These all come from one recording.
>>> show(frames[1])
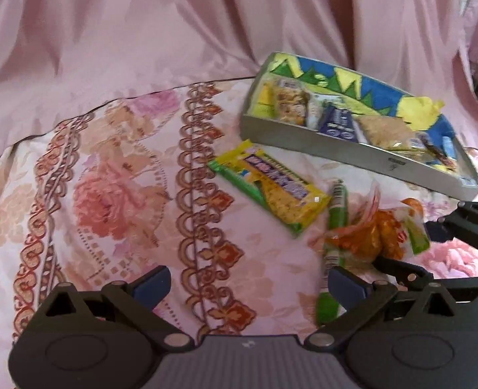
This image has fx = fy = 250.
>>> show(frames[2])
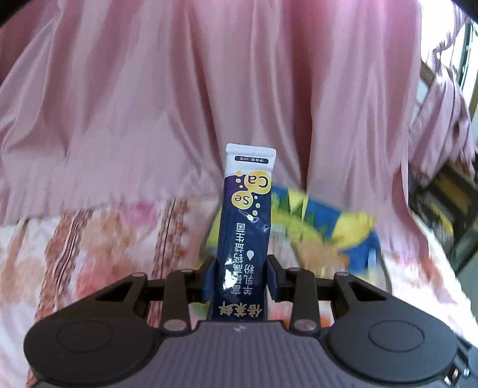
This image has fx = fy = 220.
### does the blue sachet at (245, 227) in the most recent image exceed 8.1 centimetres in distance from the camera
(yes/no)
Yes

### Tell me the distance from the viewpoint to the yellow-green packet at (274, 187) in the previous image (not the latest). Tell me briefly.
It's 22.0 centimetres away.

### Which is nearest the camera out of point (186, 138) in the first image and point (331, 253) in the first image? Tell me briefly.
Point (331, 253) in the first image is closest.

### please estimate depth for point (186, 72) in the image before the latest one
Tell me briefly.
The depth is 36.7 centimetres.

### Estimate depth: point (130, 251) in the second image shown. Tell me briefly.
Point (130, 251) in the second image shown sits about 29.9 centimetres away.

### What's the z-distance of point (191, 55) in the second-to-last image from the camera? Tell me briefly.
It's about 39.2 centimetres away.

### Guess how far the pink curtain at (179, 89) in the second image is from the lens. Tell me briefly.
Maybe 42.5 centimetres.

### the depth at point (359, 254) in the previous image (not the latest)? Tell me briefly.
Maybe 18.3 centimetres.

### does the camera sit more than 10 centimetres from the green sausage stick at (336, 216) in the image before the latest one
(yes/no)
Yes

